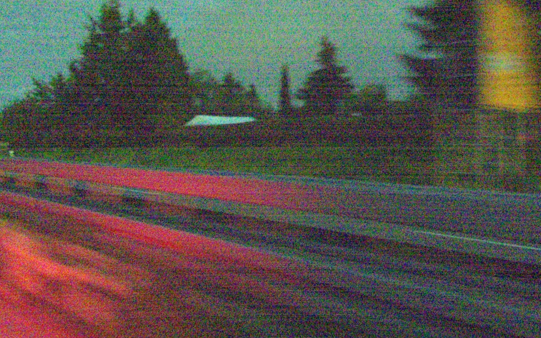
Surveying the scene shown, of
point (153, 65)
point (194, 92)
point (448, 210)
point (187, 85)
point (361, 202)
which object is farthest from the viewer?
point (194, 92)

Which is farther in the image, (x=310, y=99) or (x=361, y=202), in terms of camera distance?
(x=310, y=99)

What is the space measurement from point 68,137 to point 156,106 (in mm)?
16752

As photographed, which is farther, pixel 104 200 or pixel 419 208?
pixel 104 200

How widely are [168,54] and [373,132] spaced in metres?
21.5

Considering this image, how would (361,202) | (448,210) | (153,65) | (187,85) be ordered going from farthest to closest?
(187,85), (153,65), (361,202), (448,210)

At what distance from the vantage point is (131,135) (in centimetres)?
4189

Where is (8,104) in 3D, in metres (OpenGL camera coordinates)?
(-34.72, 8.47, -62.80)

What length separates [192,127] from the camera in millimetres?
38955

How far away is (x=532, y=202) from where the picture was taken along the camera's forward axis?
12.6m

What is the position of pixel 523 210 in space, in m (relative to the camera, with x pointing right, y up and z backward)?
(6.50, -1.05, -11.49)

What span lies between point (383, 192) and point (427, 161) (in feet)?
8.30

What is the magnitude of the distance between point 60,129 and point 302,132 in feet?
114

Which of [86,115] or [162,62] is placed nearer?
[162,62]

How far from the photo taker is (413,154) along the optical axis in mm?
17665

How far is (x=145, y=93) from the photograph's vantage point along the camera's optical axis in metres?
38.0

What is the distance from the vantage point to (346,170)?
1854 centimetres

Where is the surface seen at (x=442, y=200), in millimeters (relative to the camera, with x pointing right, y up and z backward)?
(4948, -877, -12971)

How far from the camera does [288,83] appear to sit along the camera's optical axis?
4430 centimetres

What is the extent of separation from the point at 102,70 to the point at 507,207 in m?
43.7

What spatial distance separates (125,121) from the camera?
40926mm

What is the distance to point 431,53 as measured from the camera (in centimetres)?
2357

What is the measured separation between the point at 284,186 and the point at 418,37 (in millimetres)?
11968
